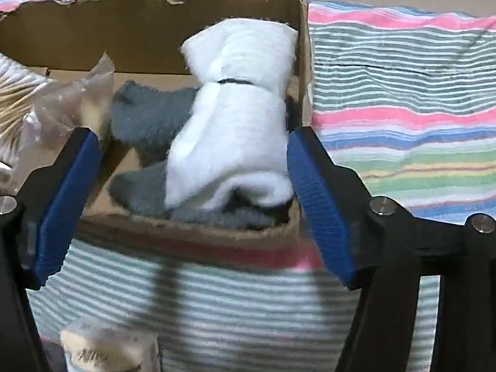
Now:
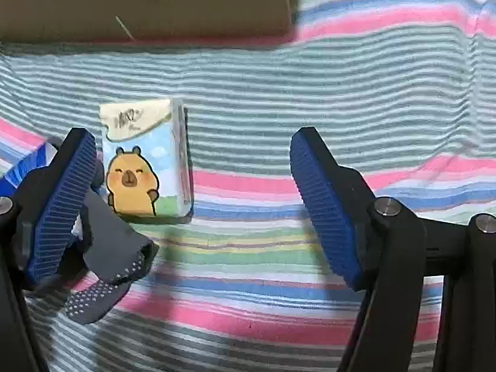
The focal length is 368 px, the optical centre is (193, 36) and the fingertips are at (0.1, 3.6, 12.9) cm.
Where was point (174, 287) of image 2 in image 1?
out of view
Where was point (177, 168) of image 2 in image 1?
out of view
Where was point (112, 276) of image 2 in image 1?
out of view
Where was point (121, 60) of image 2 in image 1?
[82, 256]
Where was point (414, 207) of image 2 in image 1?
out of view
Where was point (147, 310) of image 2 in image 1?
out of view
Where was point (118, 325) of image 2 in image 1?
out of view
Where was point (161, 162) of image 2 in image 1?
out of view
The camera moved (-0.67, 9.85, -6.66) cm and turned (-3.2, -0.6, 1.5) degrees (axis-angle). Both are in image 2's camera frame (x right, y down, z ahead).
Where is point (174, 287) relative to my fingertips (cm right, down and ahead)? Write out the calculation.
In image 1: out of view, so can't triangulate
Depth ≈ 14.2 cm
Right of the camera ≈ -0.9 cm
Down from the camera ≈ 11.6 cm
From the fingertips = (right, down, depth) − fingertips = (-0.9, 11.6, 14.2) − (0.1, 3.6, 12.9) = (-1.0, 8.0, 1.3) cm
Would the fingertips close on that exact spot? no
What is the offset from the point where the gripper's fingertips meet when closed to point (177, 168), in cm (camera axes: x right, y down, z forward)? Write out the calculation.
In image 1: out of view, so can't triangulate
Depth ≈ 18.0 cm
Right of the camera ≈ -0.8 cm
Down from the camera ≈ 6.7 cm
From the fingertips = (right, down, depth) − fingertips = (-0.8, 6.7, 18.0) − (0.1, 3.6, 12.9) = (-0.9, 3.1, 5.1) cm
Would the fingertips close on that exact spot? no
